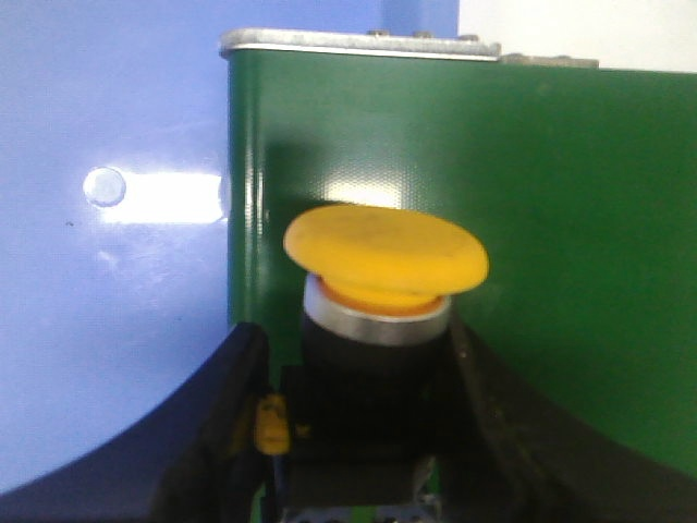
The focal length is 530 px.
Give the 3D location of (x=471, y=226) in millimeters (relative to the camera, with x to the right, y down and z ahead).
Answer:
(38, -4, 168)

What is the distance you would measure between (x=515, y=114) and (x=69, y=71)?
0.550 ft

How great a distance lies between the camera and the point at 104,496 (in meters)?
0.061

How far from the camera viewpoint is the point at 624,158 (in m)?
0.173

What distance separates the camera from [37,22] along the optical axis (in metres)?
0.206

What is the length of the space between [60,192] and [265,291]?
10.7 centimetres

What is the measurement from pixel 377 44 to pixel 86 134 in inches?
4.91

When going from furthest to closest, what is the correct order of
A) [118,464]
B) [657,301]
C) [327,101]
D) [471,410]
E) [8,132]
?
[8,132]
[657,301]
[327,101]
[471,410]
[118,464]

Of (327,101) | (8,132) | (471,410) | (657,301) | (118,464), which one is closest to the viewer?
(118,464)

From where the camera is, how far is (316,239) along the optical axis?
0.108 metres

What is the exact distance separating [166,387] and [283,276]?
0.094m

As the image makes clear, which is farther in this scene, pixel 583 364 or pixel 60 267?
pixel 60 267

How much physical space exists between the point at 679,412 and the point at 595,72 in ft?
0.385

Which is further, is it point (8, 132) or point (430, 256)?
point (8, 132)

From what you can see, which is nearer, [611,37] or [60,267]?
[60,267]

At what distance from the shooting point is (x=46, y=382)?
0.706 ft

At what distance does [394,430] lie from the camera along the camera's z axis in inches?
4.29

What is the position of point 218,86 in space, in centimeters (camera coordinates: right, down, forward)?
(-5.3, -6.1, 21.6)

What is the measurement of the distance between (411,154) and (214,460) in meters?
0.108

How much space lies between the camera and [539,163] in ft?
0.556

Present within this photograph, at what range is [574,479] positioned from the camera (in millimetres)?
65

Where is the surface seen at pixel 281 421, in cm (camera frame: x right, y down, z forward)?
(-1.4, 3.7, 10.8)

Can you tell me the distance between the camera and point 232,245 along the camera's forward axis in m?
0.163
